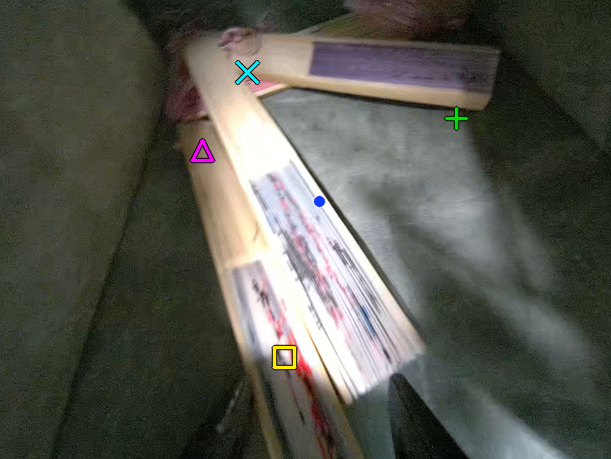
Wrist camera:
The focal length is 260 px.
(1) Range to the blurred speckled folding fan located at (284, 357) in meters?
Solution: 0.098 metres.
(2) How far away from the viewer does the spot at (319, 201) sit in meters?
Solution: 0.123 metres.
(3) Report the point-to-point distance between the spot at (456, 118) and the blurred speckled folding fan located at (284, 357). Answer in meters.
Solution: 0.158 metres.
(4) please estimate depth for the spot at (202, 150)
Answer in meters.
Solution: 0.148 metres.
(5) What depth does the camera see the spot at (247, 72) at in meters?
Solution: 0.167 metres.
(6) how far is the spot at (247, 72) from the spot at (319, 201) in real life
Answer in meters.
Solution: 0.102 metres.
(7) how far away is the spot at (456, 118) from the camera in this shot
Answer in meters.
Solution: 0.155 metres.
